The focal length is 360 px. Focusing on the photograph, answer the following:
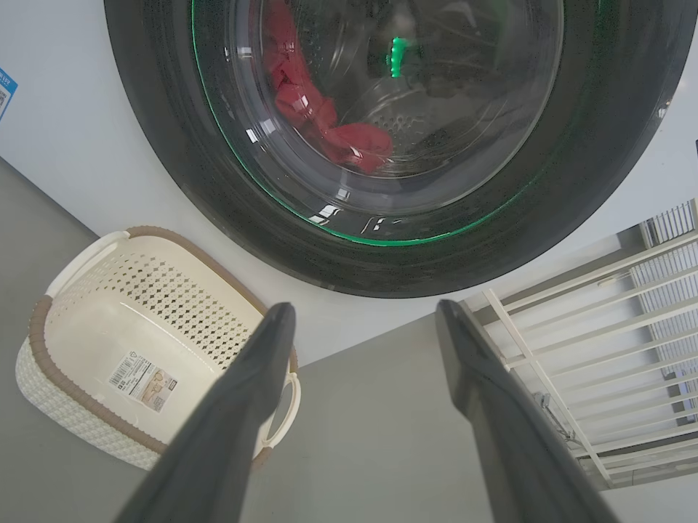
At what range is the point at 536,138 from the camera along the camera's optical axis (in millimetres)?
364

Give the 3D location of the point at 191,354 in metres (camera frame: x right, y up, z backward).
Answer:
(-0.242, -0.145, -0.551)

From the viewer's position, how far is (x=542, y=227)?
373 mm

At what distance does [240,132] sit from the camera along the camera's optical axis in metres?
0.414

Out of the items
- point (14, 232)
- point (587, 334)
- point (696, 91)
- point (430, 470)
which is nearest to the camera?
point (696, 91)

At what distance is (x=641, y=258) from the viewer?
1316mm

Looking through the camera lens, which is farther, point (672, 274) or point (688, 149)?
point (672, 274)

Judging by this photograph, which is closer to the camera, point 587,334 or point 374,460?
point 374,460

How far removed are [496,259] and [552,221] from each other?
7.1 centimetres

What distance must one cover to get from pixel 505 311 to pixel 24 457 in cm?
159.4

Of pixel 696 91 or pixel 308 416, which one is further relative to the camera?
pixel 308 416

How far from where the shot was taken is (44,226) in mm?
457

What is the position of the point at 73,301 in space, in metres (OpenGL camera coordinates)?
(-0.326, -0.047, -0.426)

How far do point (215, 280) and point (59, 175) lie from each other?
22.6cm

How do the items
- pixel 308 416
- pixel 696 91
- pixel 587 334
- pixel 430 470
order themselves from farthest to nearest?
pixel 587 334 → pixel 430 470 → pixel 308 416 → pixel 696 91

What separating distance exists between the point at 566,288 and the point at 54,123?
1.627 m

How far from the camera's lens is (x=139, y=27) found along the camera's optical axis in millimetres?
335

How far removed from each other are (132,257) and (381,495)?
2.440 ft

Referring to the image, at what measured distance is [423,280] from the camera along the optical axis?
434 mm

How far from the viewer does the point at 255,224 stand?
442 mm

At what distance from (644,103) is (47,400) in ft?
2.095

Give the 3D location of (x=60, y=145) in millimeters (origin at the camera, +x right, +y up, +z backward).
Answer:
(-340, 137, -429)

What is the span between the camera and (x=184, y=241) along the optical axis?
1.564 feet
